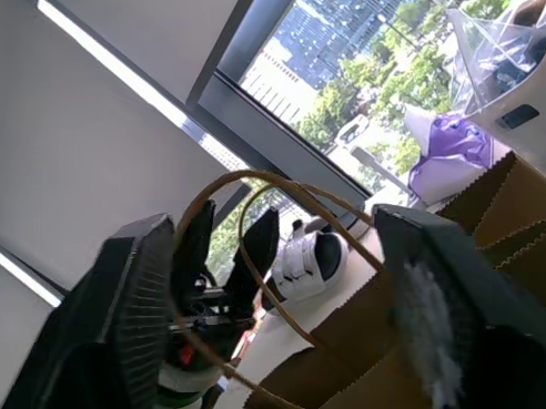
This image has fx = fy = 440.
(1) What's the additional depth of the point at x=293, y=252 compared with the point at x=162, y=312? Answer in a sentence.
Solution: Subtracting the depth of the point at x=162, y=312 from that of the point at x=293, y=252 gives 64.8 centimeters.
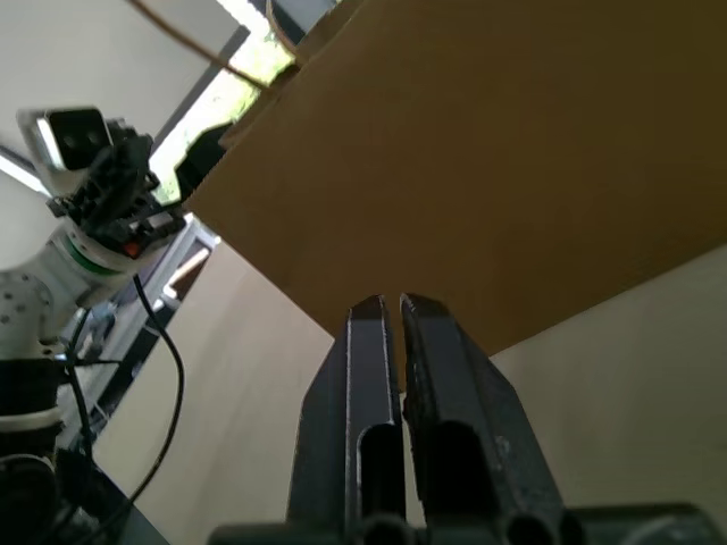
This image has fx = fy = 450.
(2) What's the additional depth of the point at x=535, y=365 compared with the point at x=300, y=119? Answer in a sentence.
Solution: Subtracting the depth of the point at x=300, y=119 from that of the point at x=535, y=365 gives 3.9 centimeters.
